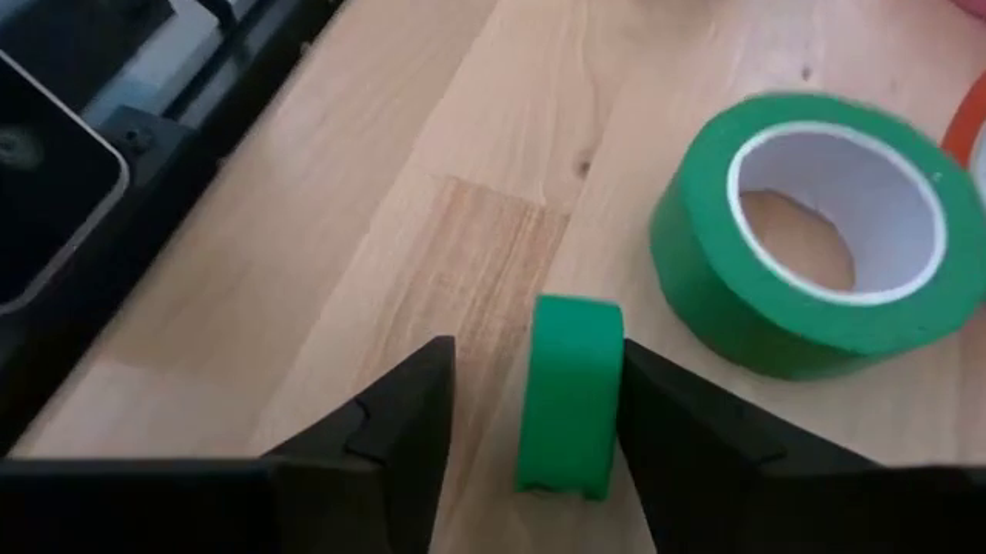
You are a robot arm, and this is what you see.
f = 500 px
What's the biggest dimension of the small green stapler? Report lengths in cm. Answer in a sentence.
It comes to about 3.7 cm.
I'd like the distance from the camera to the green tape roll. Report lengths in cm. Tell me briefly.
Maybe 12.3 cm.
Estimate depth: the small green stapler. Report lengths in cm. Tell me briefly.
Somewhere near 9.4 cm.
